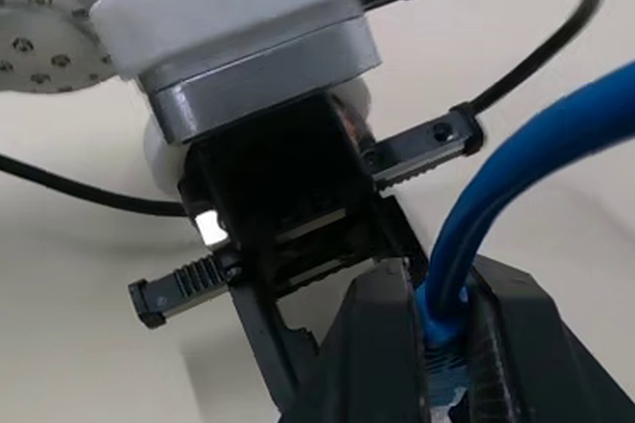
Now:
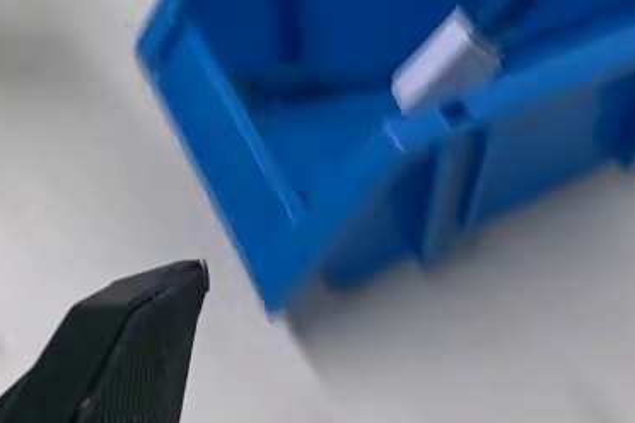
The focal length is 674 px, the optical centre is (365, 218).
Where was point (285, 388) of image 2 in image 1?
out of view
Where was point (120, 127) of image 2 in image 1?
out of view
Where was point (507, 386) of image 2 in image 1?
out of view
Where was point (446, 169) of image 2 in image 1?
out of view
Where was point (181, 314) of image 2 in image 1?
on the gripper
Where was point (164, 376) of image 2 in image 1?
on the gripper
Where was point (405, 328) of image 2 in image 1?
out of view
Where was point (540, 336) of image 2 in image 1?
out of view
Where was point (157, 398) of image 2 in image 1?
on the gripper
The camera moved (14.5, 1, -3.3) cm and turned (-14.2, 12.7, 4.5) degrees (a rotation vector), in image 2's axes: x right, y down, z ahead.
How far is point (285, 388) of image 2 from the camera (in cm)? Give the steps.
In image 1: out of view, so can't triangulate
Depth ≈ 20.3 cm
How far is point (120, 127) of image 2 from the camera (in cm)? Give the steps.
In image 1: out of view, so can't triangulate
Depth ≈ 25.8 cm
